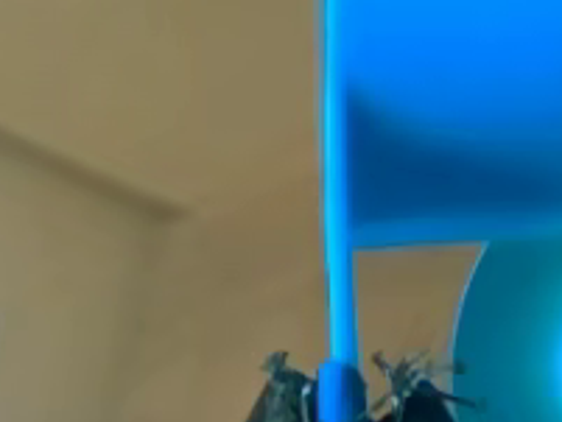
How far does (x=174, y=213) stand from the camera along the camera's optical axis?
3.749 feet

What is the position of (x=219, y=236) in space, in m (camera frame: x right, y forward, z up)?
(-0.064, 1.023, -0.025)

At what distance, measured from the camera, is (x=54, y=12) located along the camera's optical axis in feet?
2.688

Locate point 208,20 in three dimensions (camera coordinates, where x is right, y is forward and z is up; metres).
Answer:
(-0.062, 0.786, 0.166)

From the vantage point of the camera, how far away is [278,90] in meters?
0.859

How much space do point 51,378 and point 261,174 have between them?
0.329 m

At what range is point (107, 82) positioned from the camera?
908 mm

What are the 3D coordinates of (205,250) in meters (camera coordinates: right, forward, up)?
(-0.081, 1.049, -0.041)

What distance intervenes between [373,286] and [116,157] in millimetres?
427

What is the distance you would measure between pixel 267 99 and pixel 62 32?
198mm

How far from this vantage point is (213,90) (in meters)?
0.881

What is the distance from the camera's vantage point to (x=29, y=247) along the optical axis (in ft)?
3.559

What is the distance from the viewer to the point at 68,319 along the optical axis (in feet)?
3.581

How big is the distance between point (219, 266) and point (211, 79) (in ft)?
0.727

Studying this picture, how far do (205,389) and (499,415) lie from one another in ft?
1.665

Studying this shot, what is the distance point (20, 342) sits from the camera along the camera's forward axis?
1.053 metres

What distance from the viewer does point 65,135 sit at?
1019 millimetres
